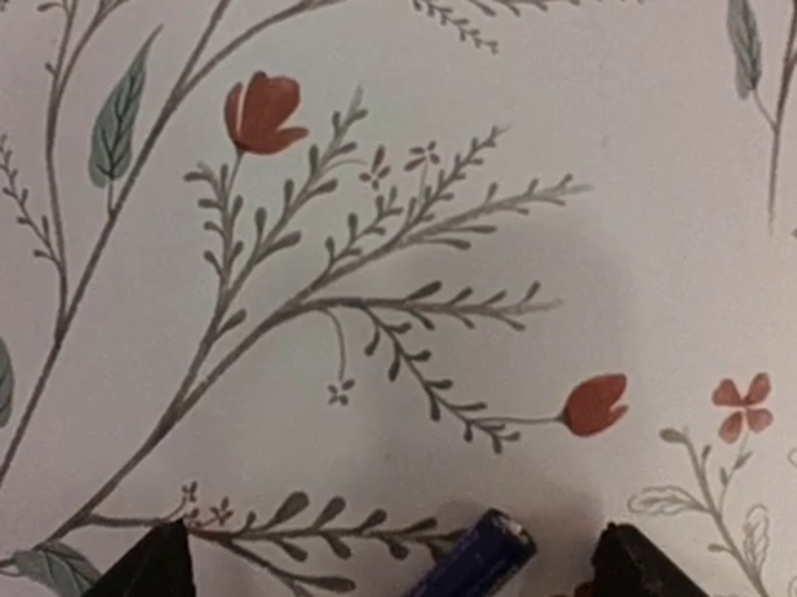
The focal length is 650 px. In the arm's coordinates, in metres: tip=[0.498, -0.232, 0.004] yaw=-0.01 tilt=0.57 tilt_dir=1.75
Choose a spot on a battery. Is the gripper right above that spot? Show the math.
Battery: pixel (487, 555)
Spot straight below the gripper: (397, 548)
Gap right in the image ≈ 0.015 m
Gap up in the image ≈ 0.002 m
Image right, in the arm's axes = (cos(yaw), sin(yaw)) = (cos(-0.01), sin(-0.01)) = (1.000, -0.010)
Image up, in the arm's axes = (-sin(yaw), cos(yaw)) = (0.010, 1.000)
Move = gap right × image right + gap up × image up = 0.015 × (1.000, -0.010) + 0.002 × (0.010, 1.000) = (0.015, 0.002) m
Goal = tip + move = (0.498, -0.232) + (0.015, 0.002) = (0.513, -0.230) m
Distance to move = √(0.015² + 0.002²) = 0.015 m
Lined up (within 0.02 m)? 0.015 < 0.02, so yes
